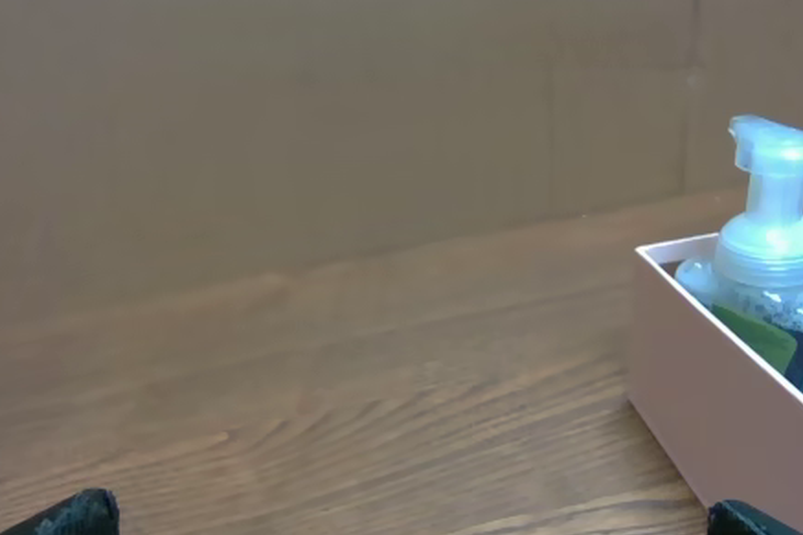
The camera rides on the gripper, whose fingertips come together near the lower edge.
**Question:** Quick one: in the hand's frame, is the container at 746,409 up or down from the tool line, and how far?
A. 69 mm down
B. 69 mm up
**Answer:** A

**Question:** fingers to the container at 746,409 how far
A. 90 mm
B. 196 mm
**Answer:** B

